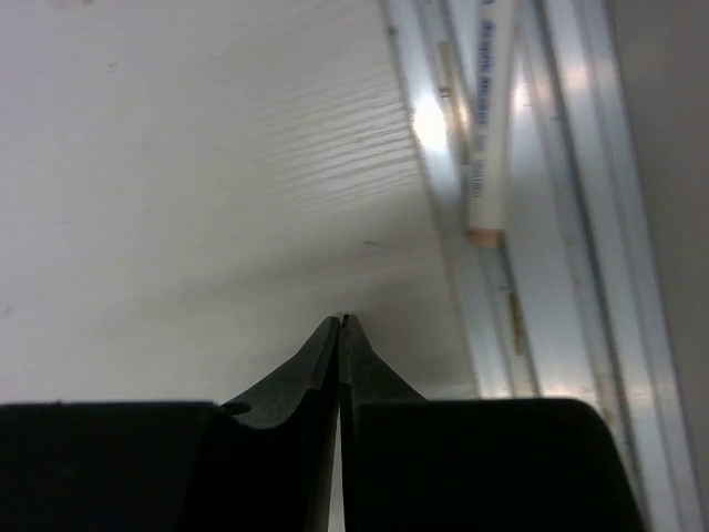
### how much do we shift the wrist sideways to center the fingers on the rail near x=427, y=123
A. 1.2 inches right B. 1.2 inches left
A

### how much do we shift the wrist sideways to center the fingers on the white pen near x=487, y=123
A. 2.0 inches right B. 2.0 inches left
A

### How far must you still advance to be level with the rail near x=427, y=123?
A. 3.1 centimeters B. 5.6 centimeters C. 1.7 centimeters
B

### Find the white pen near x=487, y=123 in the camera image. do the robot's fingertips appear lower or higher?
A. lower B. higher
A

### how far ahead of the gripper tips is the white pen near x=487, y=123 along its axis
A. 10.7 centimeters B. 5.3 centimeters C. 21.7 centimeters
B

